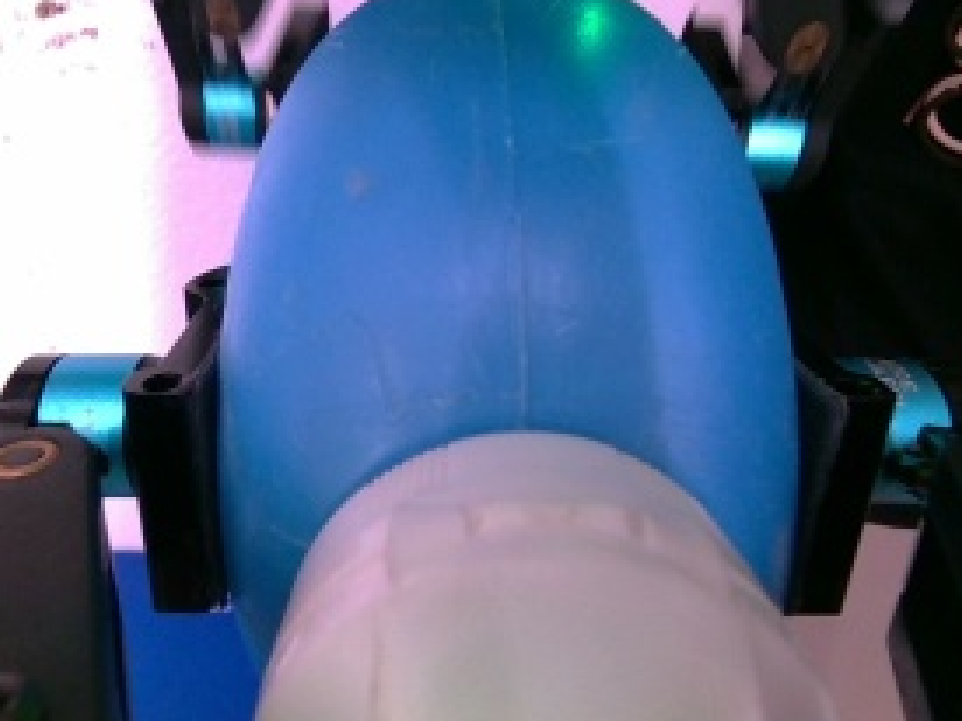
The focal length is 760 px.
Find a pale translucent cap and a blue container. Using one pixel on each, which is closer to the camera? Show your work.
Pale translucent cap: pixel (526, 589), depth ≈ 5.2 cm
Blue container: pixel (505, 264), depth ≈ 7.4 cm
Comparison: 5.2 < 7.4
Closer to the camera: pale translucent cap
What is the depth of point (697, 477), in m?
0.073
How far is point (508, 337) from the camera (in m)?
0.072
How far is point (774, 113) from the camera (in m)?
0.124
